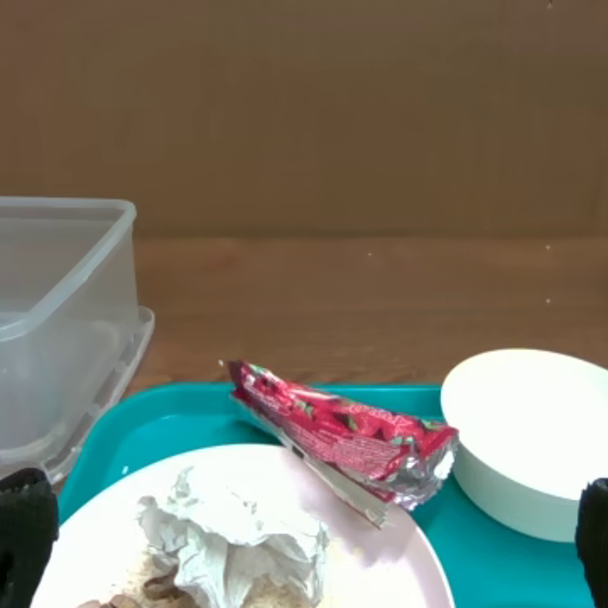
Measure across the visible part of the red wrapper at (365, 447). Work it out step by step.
Physical size ≈ 10.8 cm
Edge pixels: (254, 413), (446, 472)
Size in pixels = √((446 - 254)² + (472 - 413)²) = 201 px
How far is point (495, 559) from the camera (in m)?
0.266
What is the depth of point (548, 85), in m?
0.544
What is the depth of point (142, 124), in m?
0.548
